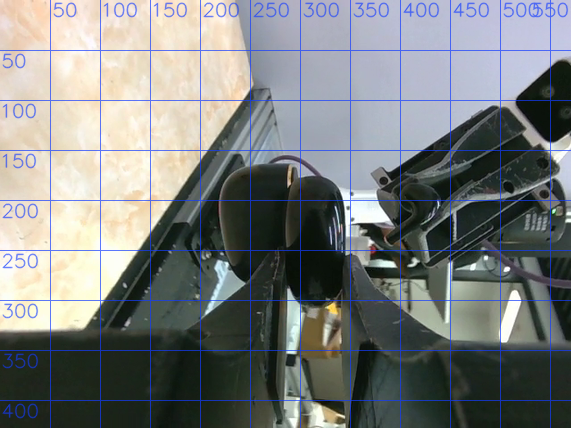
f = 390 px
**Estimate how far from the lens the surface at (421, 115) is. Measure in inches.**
28.4 in.

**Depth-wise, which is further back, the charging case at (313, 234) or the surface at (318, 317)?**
The surface at (318, 317).

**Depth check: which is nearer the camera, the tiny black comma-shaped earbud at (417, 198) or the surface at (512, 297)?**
The tiny black comma-shaped earbud at (417, 198).

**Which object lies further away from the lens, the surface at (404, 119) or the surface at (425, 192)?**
The surface at (404, 119).

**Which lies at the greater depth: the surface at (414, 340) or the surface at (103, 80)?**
The surface at (103, 80).

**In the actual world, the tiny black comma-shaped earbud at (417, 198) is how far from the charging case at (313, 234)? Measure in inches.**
2.6 in.

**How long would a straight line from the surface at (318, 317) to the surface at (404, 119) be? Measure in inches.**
105.5 in.

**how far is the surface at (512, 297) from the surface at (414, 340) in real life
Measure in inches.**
209.0 in.

